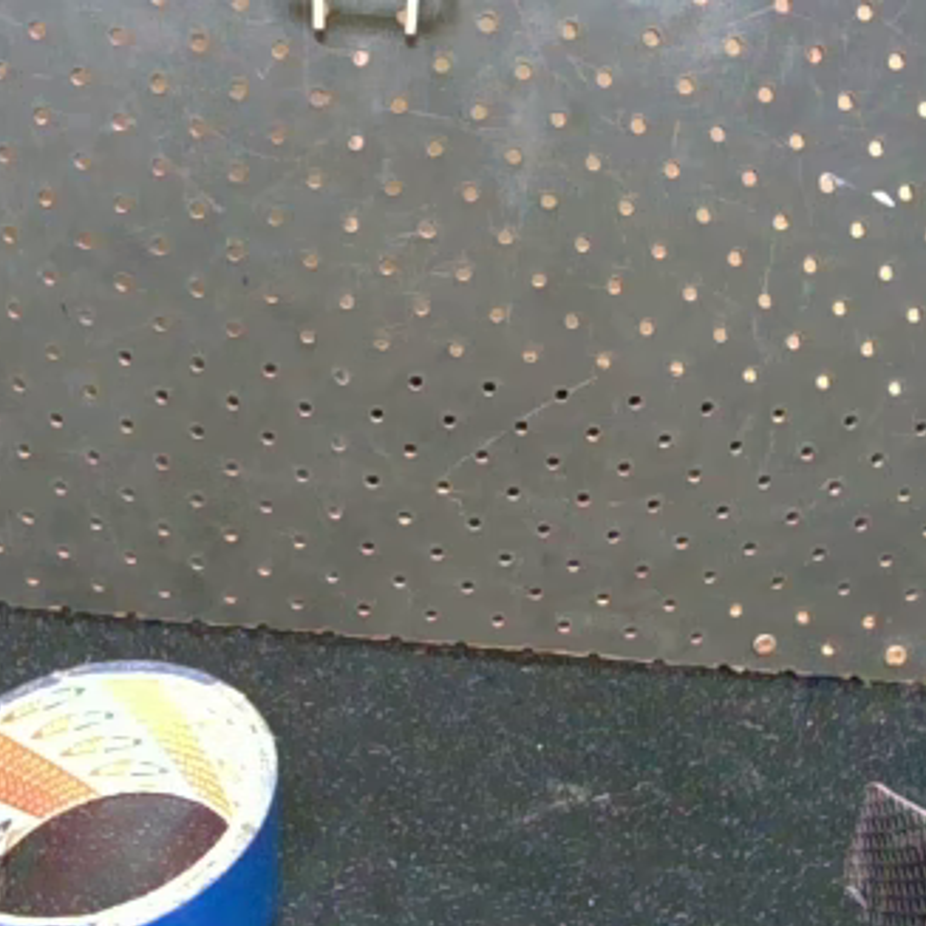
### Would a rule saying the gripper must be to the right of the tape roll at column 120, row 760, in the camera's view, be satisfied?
yes

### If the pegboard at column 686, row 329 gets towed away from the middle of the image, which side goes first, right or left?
right

